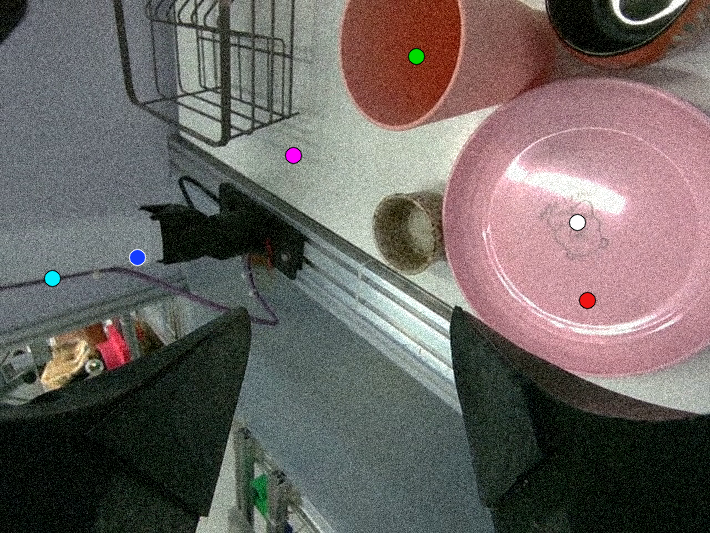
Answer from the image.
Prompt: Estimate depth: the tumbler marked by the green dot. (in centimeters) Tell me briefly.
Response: Looks like 27.9 centimetres.

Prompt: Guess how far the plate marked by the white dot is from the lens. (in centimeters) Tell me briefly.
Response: About 30.6 centimetres from the camera.

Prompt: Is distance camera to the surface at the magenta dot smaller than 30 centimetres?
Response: no

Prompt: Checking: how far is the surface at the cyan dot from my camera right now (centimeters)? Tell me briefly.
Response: Roughly 43.2 centimetres.

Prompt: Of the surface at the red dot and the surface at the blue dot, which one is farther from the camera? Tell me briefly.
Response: I'd go with the surface at the blue dot.

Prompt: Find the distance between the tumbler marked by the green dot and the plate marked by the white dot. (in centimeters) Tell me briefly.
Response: Best guess: 15.9 centimetres.

